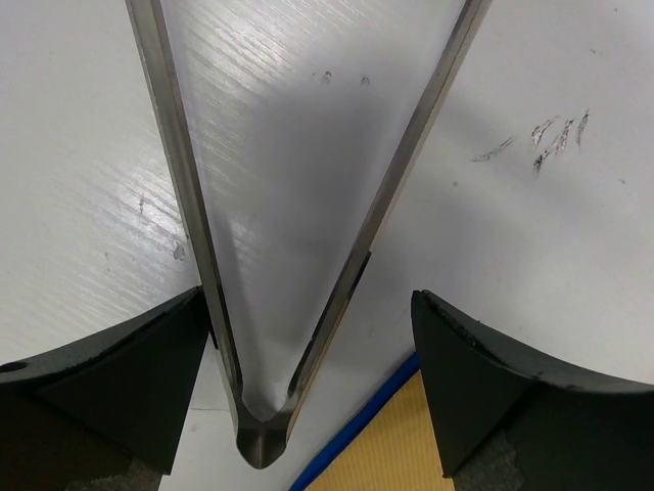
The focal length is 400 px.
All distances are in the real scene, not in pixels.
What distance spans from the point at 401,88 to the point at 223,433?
0.16 m

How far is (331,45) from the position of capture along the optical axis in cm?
12.8

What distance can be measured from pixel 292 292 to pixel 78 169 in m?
0.09

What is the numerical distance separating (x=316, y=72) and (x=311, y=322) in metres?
0.09

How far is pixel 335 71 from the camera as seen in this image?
130 millimetres

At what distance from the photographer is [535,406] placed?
0.210 ft

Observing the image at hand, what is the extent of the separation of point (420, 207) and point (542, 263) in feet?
0.18

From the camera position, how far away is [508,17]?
5.01 inches

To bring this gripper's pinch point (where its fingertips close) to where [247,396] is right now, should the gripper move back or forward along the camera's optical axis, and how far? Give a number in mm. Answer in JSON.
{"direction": "forward", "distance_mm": 19}

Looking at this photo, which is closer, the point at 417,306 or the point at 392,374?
the point at 417,306

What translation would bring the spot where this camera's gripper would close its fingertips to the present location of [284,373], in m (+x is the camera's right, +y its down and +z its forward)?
(-0.011, 0.034, 0.016)

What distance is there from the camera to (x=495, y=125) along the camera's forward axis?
0.452 ft

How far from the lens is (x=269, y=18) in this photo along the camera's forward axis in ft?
0.41

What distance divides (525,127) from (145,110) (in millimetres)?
130

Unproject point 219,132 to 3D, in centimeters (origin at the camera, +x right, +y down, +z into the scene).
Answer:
(-3.6, -3.9, 13.4)

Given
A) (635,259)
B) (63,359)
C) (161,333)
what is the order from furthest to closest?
(635,259), (161,333), (63,359)

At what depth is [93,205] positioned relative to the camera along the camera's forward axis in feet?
0.46

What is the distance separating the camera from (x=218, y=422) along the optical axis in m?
0.17

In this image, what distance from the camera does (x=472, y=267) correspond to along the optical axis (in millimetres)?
154

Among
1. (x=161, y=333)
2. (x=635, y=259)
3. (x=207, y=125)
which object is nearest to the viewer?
(x=161, y=333)

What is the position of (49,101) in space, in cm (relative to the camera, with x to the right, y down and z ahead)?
(-9.0, -4.8, 12.9)

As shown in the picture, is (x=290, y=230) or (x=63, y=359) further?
(x=290, y=230)

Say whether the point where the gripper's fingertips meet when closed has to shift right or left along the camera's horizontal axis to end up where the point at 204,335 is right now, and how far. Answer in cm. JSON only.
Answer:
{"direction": "left", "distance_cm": 3.8}

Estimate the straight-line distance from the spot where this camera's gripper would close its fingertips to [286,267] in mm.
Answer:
14

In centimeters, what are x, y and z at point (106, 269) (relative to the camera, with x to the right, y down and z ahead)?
(-8.1, 0.8, 14.8)

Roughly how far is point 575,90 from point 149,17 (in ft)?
0.47
